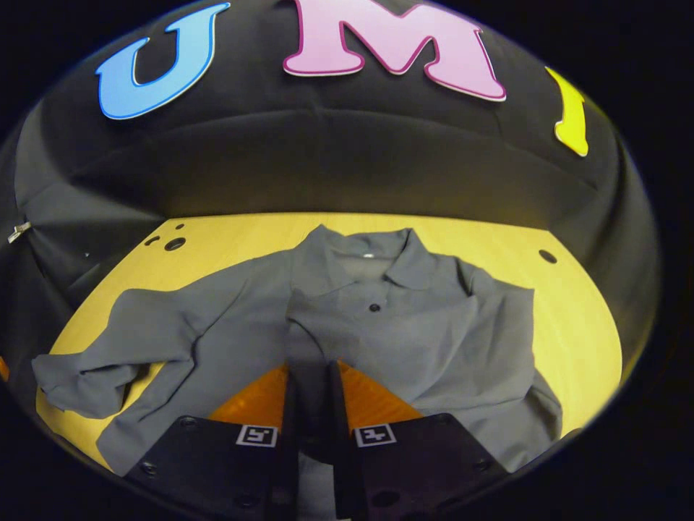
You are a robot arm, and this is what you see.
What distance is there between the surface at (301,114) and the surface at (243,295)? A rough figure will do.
337 millimeters
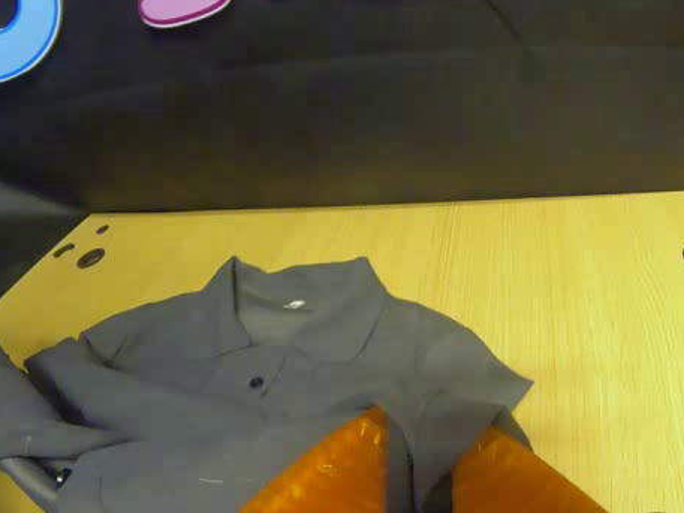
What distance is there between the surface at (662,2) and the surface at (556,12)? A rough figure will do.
104 millimeters
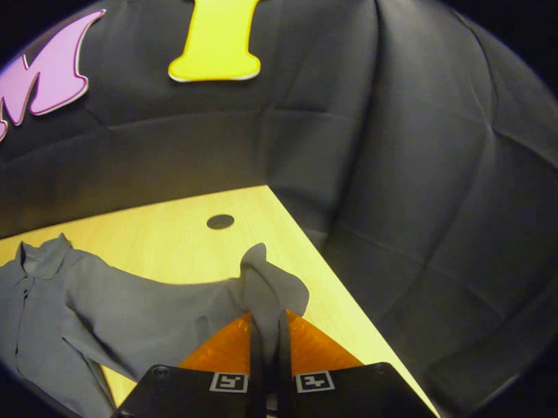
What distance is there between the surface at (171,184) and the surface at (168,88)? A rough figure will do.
250 millimeters
